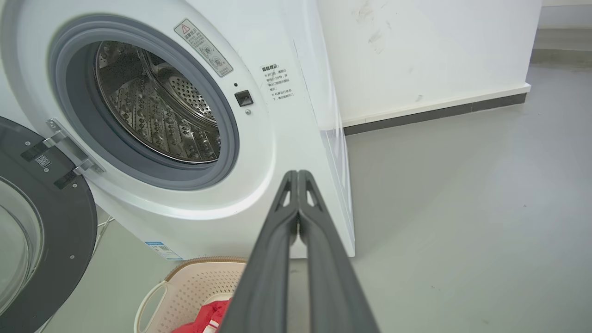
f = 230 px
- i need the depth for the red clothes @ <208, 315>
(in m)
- Close to 0.516 m.
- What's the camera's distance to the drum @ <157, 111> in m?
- Its depth is about 0.739 m.
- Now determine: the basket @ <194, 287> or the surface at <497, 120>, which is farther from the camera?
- The surface at <497, 120>, by depth.
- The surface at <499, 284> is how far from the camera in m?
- I'd say 0.452 m.
